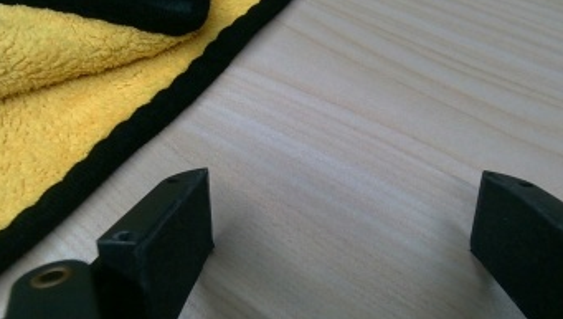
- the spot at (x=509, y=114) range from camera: 0.12 meters
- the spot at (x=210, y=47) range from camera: 0.14 meters
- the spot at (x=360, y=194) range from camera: 0.11 meters
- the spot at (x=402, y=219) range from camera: 0.10 meters
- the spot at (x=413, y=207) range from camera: 0.11 meters
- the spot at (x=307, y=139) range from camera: 0.12 meters
